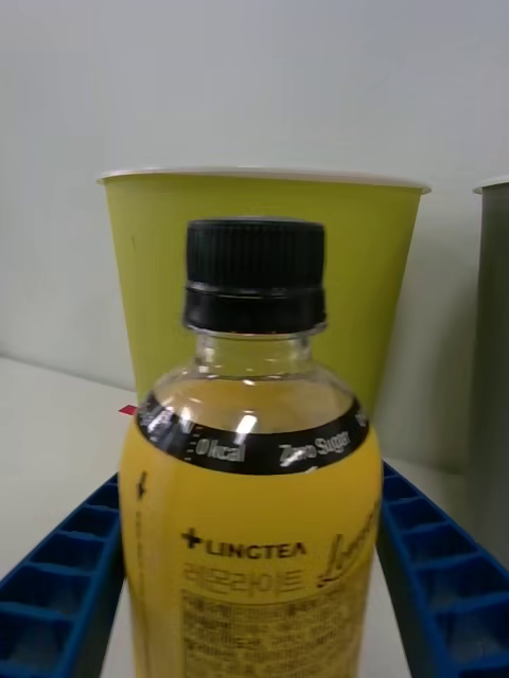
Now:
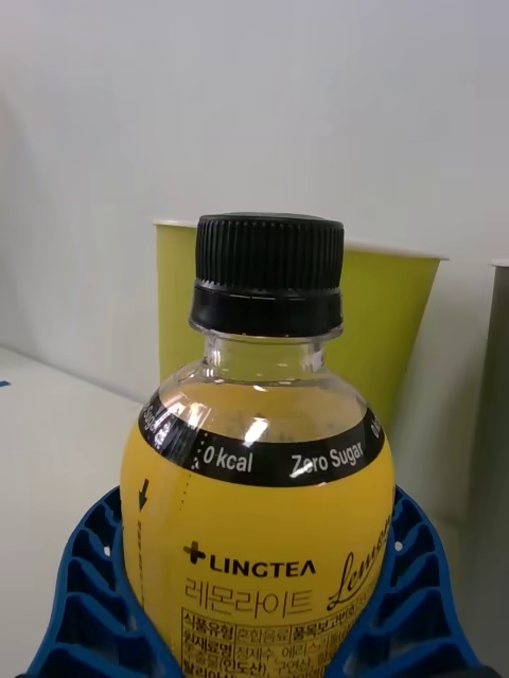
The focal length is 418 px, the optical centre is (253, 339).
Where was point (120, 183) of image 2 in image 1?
[68, 148]
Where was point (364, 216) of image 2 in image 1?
[336, 154]
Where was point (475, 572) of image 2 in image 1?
[486, 514]
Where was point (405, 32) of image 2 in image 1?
out of view
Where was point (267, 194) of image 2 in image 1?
[229, 141]
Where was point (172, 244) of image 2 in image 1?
[125, 197]
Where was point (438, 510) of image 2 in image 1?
[438, 454]
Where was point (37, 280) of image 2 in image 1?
out of view
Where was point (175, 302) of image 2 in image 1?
[137, 264]
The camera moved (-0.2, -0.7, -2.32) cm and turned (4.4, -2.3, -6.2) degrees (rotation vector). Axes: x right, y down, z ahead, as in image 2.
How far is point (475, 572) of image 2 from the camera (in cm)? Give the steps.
In image 1: (486, 514)
Lens distortion: small
Corrected for the turn = (486, 514) rotated by (-4.4, 2.3, 6.2) degrees = (495, 585)
Disparity in x = 495 - 475 = 20 px
Pixels from centre = 495 - 253 = 242 px
Depth = (focal length × move right - pixels from centre × move ahead) / disparity = (418 × (-0.2) - 242 × (-2.32)) / 20 = (-83.6 - (-561.44)) / 20 = 477.84 / 20 = 23.9 cm
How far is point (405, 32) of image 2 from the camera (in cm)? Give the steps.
In image 1: out of view, so can't triangulate
Depth by eye ≈ 32.4 cm
